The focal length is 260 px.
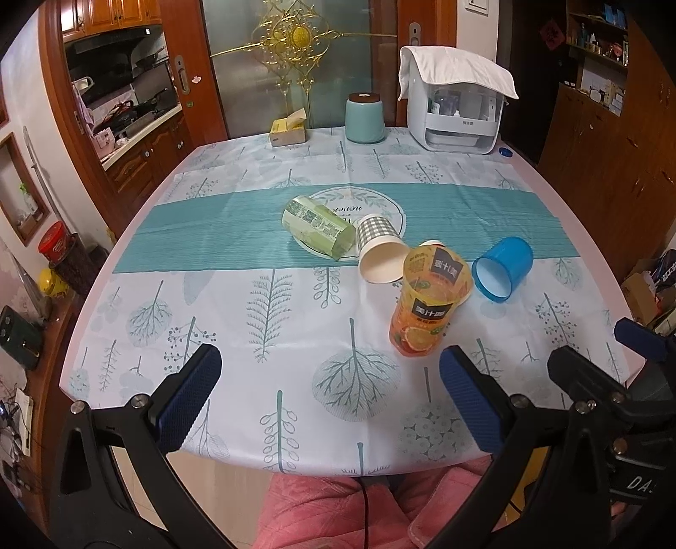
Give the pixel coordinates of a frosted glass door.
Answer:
(252, 83)

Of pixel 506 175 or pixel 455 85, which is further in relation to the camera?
pixel 506 175

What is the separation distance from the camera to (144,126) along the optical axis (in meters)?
1.55

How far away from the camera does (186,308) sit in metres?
0.40

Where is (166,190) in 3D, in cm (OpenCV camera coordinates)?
(-54.2, -25.4, 70.3)

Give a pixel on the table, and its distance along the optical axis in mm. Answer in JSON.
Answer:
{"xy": [139, 304], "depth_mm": 406}

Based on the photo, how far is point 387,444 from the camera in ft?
0.84

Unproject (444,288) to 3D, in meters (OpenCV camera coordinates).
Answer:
(0.114, 0.021, 0.245)

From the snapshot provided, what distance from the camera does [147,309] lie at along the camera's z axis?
39.9cm

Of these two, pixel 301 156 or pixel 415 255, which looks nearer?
pixel 415 255

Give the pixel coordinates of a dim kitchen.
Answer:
(126, 97)

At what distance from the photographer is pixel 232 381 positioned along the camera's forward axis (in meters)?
0.32

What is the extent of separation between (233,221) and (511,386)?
0.62m

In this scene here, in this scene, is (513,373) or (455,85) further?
(455,85)

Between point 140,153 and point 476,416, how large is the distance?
2.33m

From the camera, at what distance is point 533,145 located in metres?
2.40

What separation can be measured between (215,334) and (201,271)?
0.15 metres

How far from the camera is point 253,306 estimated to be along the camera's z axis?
15.78 inches

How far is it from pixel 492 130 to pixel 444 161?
243 millimetres

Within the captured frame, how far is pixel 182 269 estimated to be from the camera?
1.513 feet
